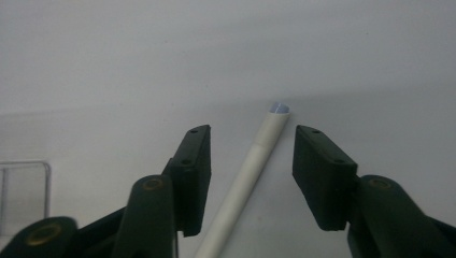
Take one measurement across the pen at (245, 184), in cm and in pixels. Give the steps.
Real size ≈ 1.2 cm
Edges: (236, 179), (253, 188)
Size in the image = √((253 - 236)² + (188 - 179)²) = 19 px
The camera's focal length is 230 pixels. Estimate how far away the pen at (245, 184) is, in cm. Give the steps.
Distance from the camera = focal length · real size / size in the image = 230 · 1.2 / 19 = 14.5 cm
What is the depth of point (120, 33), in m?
0.181
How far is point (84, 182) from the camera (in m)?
0.176
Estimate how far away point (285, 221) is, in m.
0.142
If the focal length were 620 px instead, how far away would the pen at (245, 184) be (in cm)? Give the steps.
Distance from the camera = focal length · real size / size in the image = 620 · 1.2 / 19 = 39.2 cm
